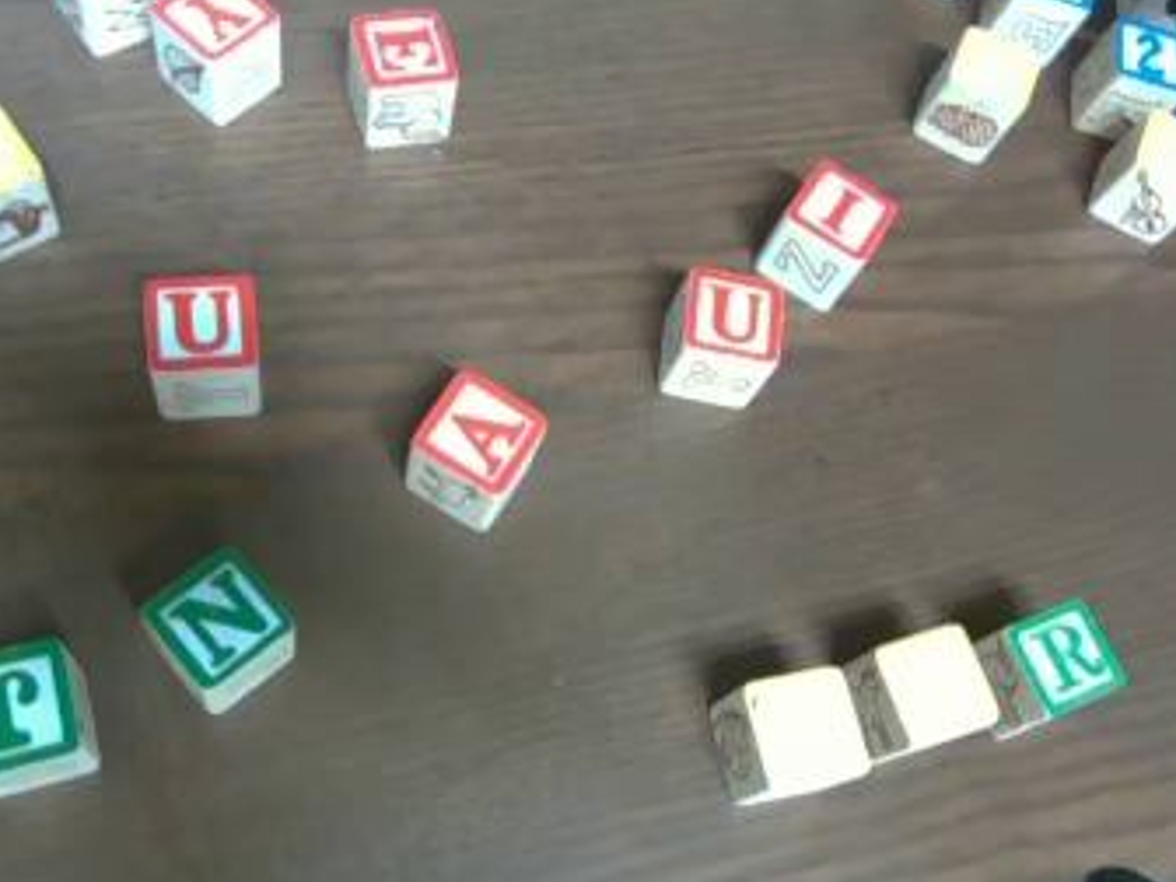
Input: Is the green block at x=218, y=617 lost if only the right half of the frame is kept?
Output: yes
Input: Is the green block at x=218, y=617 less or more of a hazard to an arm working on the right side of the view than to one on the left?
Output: less
